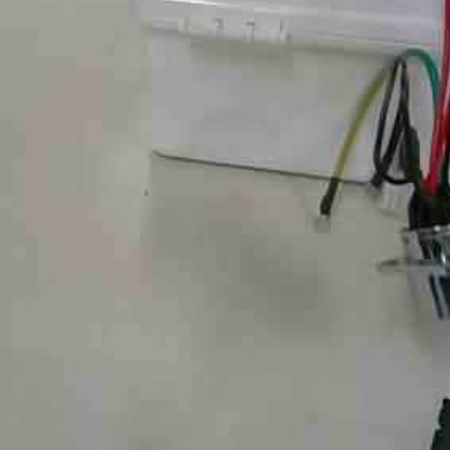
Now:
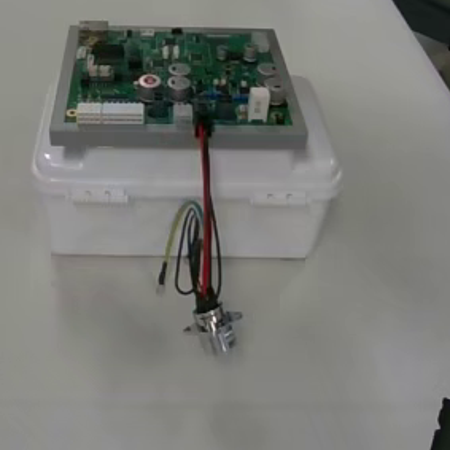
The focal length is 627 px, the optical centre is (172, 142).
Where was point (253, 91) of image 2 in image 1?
out of view
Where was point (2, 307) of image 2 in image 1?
[58, 212]
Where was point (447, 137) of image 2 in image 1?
out of view
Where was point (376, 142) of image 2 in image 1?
out of view
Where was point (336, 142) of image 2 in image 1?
out of view
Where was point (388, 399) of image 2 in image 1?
out of view
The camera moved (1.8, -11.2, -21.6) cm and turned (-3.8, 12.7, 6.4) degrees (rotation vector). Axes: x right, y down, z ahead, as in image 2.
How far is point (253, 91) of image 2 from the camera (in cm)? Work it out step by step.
In image 1: out of view, so can't triangulate
Estimated depth: about 47.3 cm
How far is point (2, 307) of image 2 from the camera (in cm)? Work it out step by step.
In image 1: (58, 212)
Lens distortion: small
Corrected for the turn = (58, 212) rotated by (3.8, -12.7, -6.4) degrees = (-86, 194)
Disparity in y = 194 - 307 = -113 px
Pixels from centre = 194 - 142 = 52 px
Depth = (focal length * move down - pixels from centre * move ahead) / disparity = (627 * (-11.2) - 52 * (-21.6)) / (-113) = (-7022.4 - (-1123.2)) / (-113) = -5899.2 / (-113) = 52.2 cm
